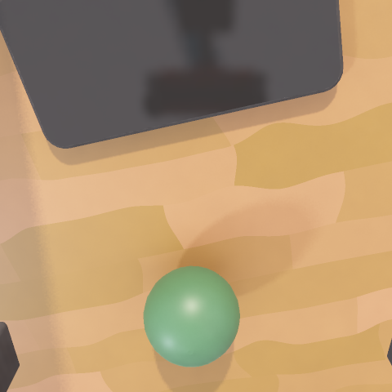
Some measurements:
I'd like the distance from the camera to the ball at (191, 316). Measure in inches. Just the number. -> 8.0
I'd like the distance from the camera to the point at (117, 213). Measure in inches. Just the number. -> 9.2
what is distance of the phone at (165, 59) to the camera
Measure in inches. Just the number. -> 7.4
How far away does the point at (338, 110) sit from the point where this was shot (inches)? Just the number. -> 8.1
